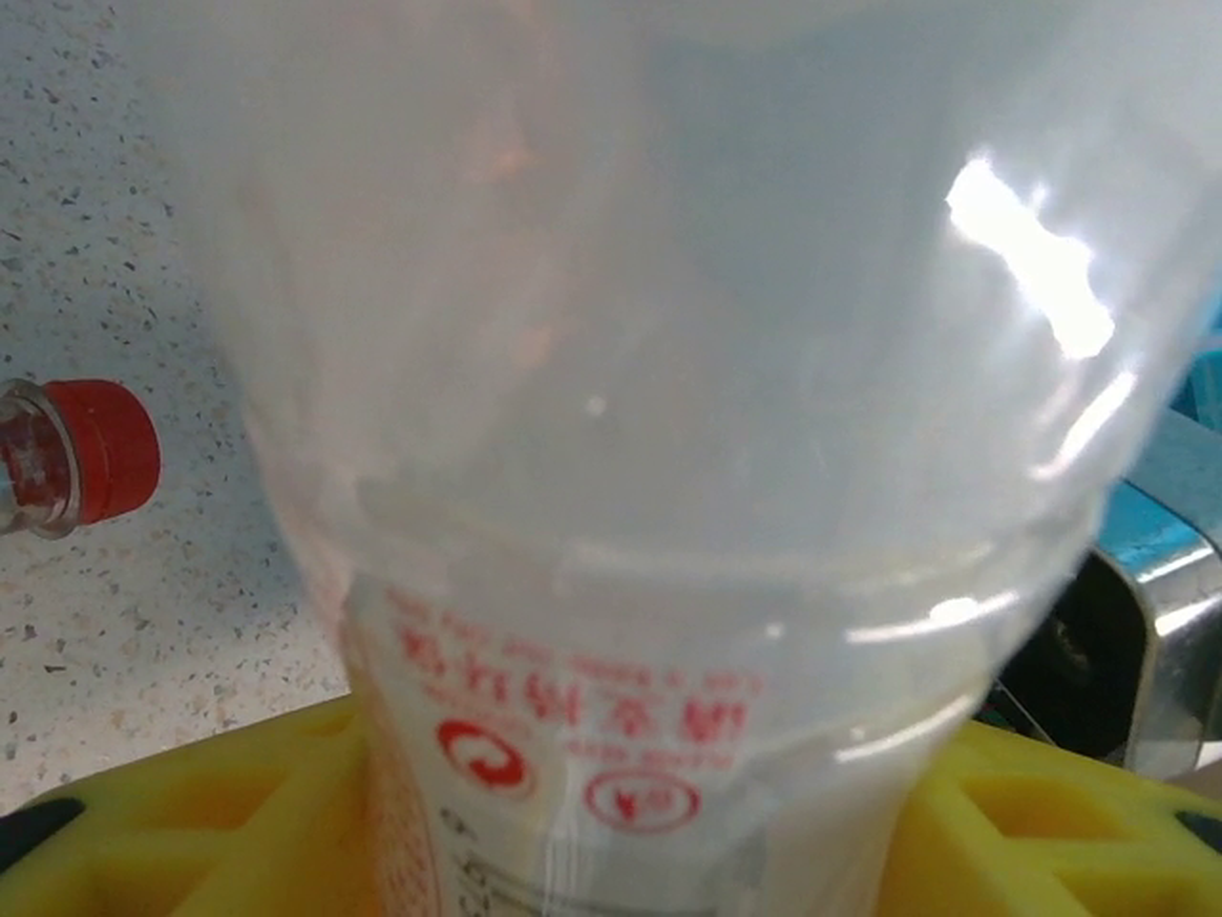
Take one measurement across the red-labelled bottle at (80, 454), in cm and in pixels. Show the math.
Physical span ≈ 2.9 cm
Endpoints: (80, 381), (80, 524)
Span in pixels = 524 − 381 = 143 px
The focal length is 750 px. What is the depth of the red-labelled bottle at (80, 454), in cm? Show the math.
Depth = focal length × physical span ÷ span in pixels = 750 × 2.9 ÷ 143 = 15.2 cm
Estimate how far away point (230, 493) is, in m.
0.215
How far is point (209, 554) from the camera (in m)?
0.206
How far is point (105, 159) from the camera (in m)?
0.201
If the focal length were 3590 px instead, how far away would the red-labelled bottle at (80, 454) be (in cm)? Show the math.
Depth = focal length × physical span ÷ span in pixels = 3590 × 2.9 ÷ 143 = 72.8 cm
